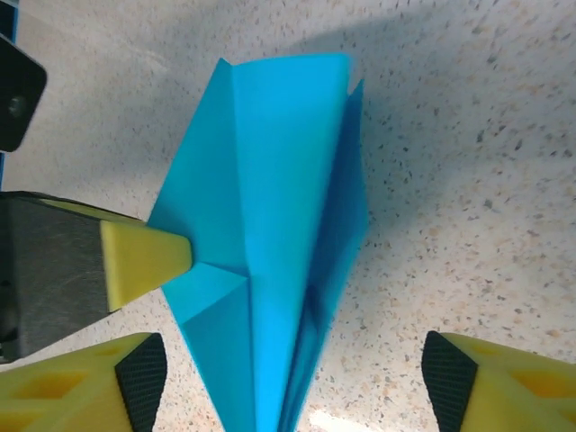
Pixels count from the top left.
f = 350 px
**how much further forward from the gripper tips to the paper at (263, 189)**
70 millimetres

